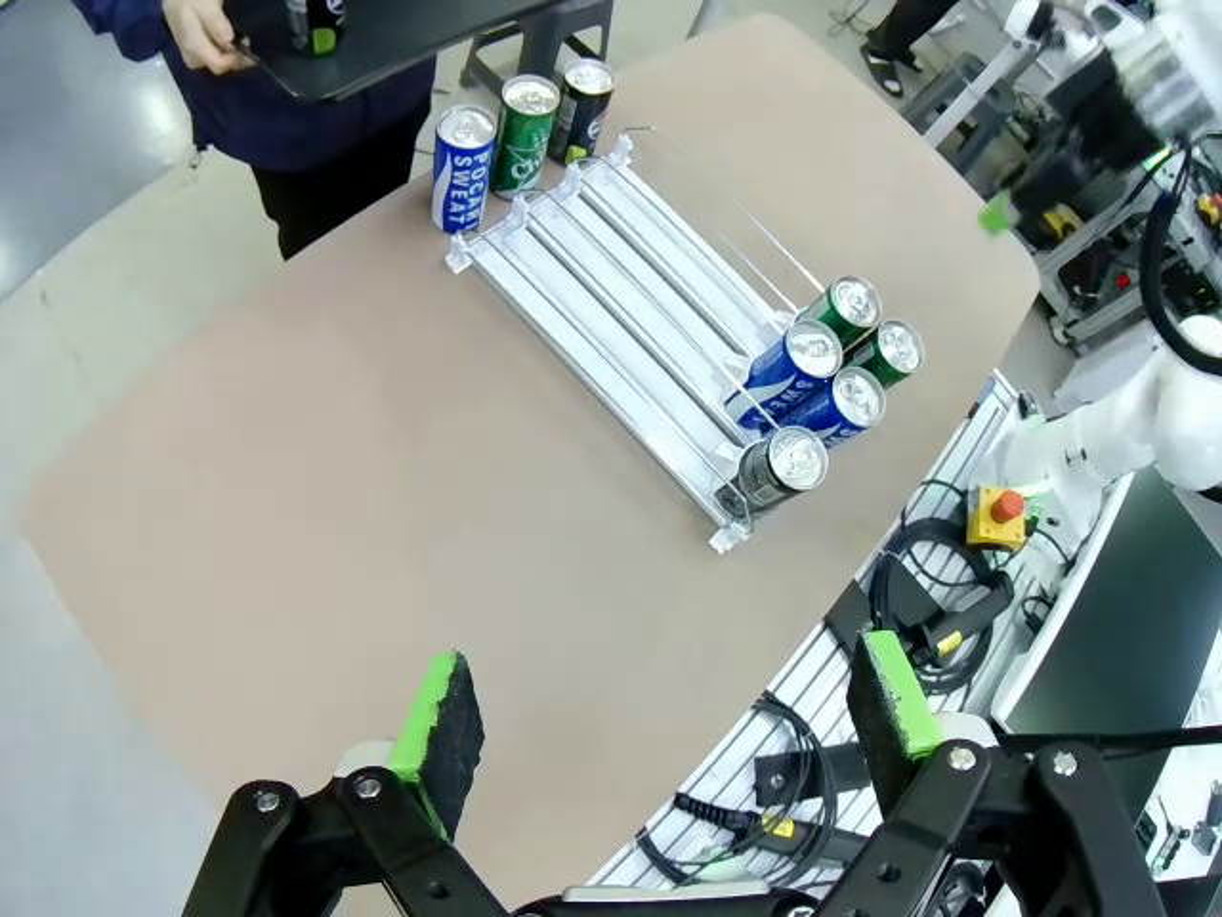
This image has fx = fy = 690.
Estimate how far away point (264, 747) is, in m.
0.482
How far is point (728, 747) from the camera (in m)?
0.717
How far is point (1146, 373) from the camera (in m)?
0.678
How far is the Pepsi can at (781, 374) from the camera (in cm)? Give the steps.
True span ~ 5.0 cm
Edge pixels: (763, 354), (803, 398)
Span in the image = sqrt((803 - 763)**2 + (398 - 354)**2) = 59 px
Depth = focal length * true span / span in the image = 690 * 5.0 / 59 = 58.5 cm
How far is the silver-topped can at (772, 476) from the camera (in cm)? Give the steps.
True span ~ 5.0 cm
Edge pixels: (757, 442), (783, 500)
Span in the image = sqrt((783 - 757)**2 + (500 - 442)**2) = 64 px
Depth = focal length * true span / span in the image = 690 * 5.0 / 64 = 53.9 cm
